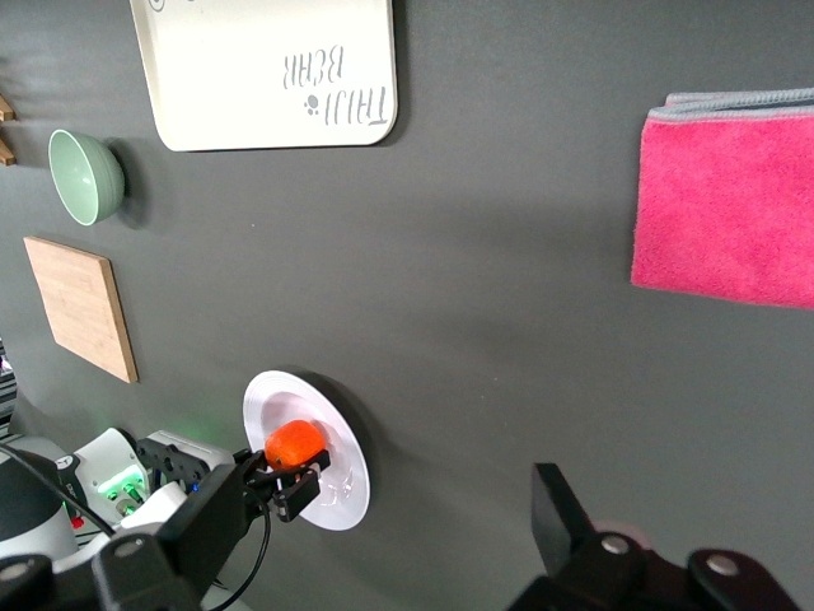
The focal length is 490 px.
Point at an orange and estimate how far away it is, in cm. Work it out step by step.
Pixel: (298, 439)
Endpoints: (267, 460), (317, 429)
Size in pixels = √((317 - 267)² + (460 - 429)²) = 59 px
Real size ≈ 6.7 cm
Depth = focal length · real size / size in pixels = 490 · 6.7 / 59 = 55.6 cm
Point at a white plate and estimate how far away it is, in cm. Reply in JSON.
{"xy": [281, 397], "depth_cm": 62.8}
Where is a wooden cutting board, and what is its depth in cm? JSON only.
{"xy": [74, 279], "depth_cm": 92.3}
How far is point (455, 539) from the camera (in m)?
0.547
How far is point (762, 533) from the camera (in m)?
0.357
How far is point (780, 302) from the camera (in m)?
0.298
